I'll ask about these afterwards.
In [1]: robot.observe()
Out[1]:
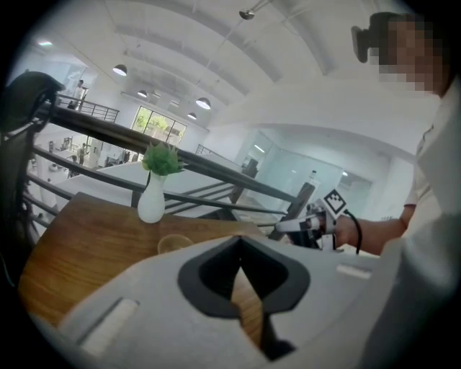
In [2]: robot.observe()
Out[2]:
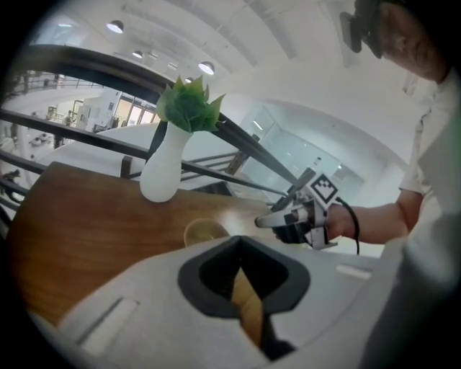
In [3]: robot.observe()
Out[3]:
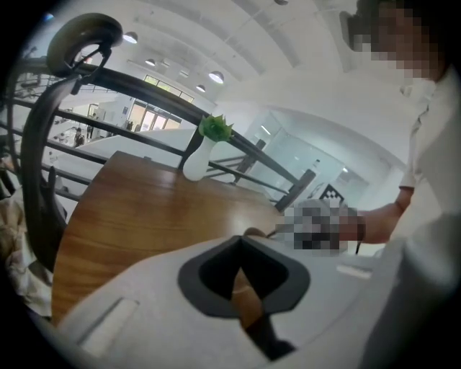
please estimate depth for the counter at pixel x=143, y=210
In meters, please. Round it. Roughly 0.2 meters.
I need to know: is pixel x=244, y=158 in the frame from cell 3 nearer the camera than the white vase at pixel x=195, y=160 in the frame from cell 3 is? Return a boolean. False
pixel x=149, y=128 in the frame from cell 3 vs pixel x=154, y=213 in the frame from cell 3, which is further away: Pixel x=149, y=128 in the frame from cell 3.
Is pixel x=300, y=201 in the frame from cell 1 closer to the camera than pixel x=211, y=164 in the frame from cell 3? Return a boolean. False
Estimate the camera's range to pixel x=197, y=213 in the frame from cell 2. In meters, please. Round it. Roughly 0.3 meters.
